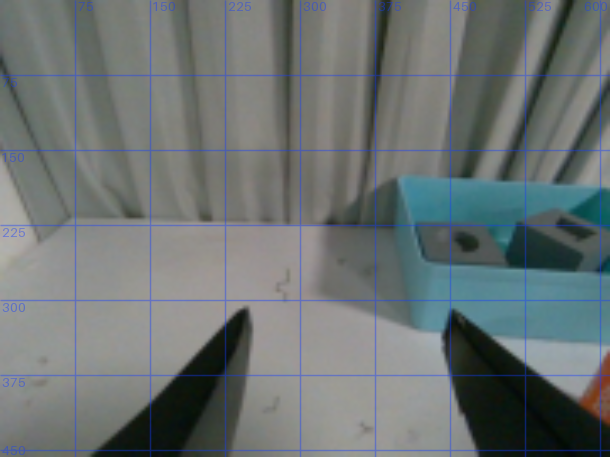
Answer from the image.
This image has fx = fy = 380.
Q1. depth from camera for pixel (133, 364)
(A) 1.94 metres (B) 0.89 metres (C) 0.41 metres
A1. (C) 0.41 metres

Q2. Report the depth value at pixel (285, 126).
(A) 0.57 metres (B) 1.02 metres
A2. (A) 0.57 metres

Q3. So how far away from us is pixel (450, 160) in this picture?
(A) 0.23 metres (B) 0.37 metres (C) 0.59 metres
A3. (C) 0.59 metres

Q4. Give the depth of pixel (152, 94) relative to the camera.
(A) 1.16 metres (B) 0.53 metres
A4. (B) 0.53 metres

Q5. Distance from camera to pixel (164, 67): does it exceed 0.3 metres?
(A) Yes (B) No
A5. (A) Yes

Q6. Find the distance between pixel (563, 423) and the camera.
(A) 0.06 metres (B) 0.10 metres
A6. (A) 0.06 metres

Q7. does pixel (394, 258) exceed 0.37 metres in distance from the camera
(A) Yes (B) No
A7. (A) Yes

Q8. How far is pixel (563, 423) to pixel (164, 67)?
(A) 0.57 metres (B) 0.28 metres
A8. (A) 0.57 metres

